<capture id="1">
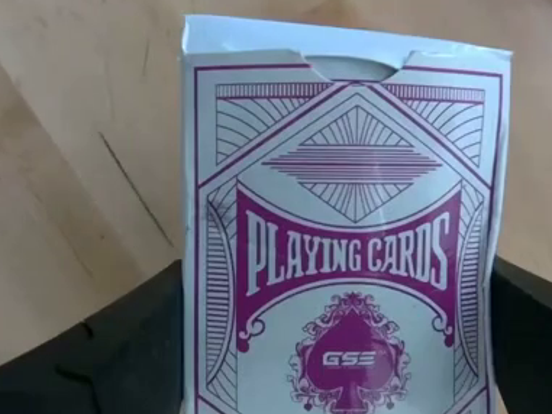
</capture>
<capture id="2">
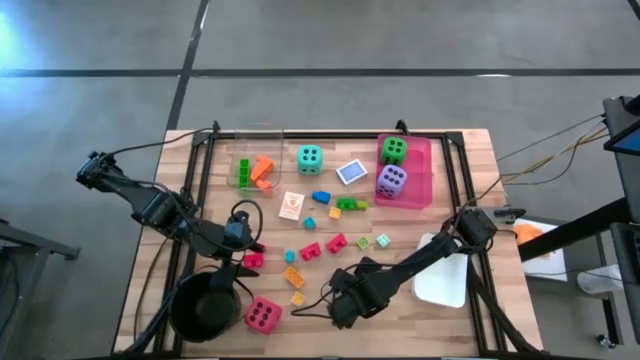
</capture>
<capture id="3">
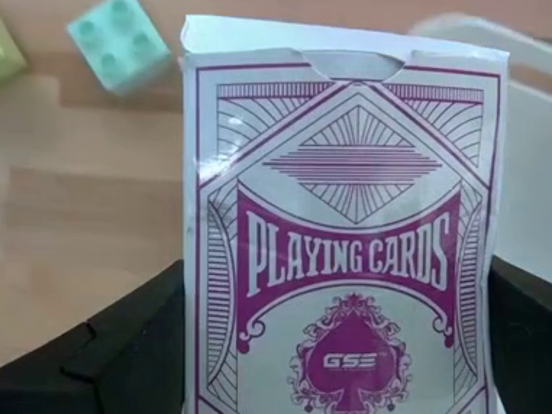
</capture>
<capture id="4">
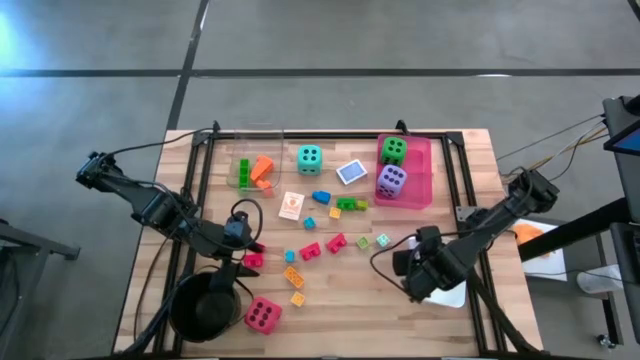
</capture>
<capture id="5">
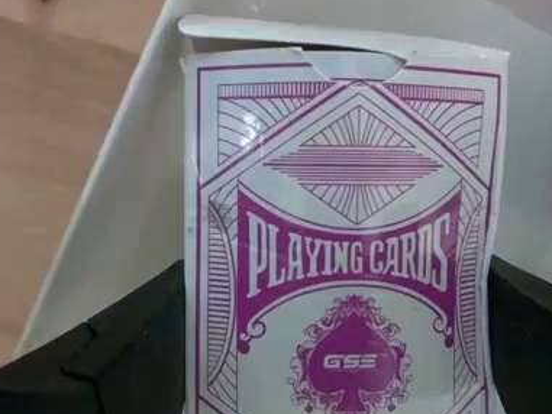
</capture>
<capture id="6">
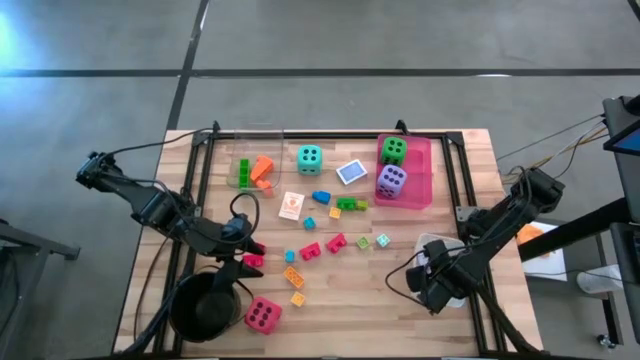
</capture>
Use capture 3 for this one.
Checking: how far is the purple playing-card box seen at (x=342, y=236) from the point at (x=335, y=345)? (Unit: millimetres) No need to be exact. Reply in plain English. 20 millimeters
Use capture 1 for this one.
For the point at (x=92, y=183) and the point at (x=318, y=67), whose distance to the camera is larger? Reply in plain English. I'd go with the point at (x=92, y=183).
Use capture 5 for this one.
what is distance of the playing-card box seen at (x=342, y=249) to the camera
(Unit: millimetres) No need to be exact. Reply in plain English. Approximately 85 millimeters.
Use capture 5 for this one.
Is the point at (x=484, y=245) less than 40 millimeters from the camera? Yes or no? No.
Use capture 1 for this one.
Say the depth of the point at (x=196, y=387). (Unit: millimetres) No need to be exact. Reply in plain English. I'd say 88 millimeters.
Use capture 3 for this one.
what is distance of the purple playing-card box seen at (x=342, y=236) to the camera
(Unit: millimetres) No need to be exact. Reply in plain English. I'd estimate 85 millimeters.
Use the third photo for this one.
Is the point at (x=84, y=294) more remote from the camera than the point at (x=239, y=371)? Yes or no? Yes.
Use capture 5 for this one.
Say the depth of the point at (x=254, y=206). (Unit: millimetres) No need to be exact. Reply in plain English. 84 millimeters or so.
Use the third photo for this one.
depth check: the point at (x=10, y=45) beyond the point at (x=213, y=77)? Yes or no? Yes.
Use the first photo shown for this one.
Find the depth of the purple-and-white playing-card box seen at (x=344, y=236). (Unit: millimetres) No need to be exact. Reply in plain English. Its depth is about 85 millimeters.
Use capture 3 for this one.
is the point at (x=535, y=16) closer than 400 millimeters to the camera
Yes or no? Yes.
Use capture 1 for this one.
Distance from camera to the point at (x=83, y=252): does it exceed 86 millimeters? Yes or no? Yes.
